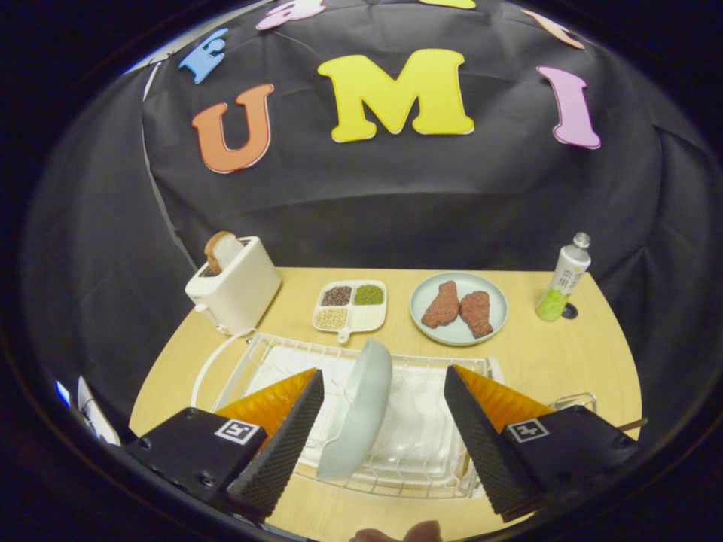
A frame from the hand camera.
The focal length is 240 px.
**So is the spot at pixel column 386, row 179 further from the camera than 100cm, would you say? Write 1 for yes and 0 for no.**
0

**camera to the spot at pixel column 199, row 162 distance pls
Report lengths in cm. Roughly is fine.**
59cm

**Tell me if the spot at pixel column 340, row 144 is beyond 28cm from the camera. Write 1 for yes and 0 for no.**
1

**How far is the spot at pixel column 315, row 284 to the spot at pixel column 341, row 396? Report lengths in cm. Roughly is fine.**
36cm

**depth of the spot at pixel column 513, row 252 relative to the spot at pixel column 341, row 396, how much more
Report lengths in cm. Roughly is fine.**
29cm

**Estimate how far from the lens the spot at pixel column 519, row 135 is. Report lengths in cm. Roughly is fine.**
41cm

